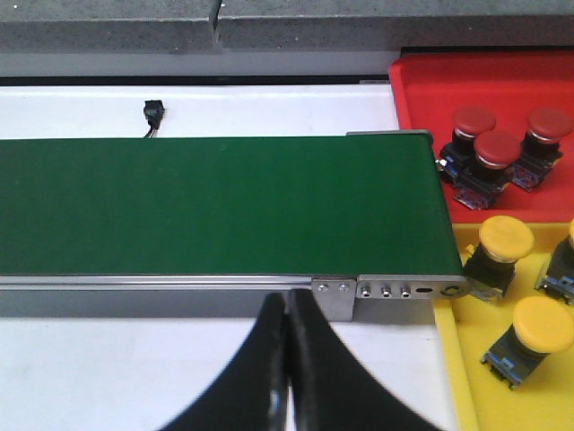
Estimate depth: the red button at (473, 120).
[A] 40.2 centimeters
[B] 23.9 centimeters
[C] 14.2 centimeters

A

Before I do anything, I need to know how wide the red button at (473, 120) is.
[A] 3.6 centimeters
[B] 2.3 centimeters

A

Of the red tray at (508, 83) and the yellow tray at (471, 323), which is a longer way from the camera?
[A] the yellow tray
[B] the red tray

B

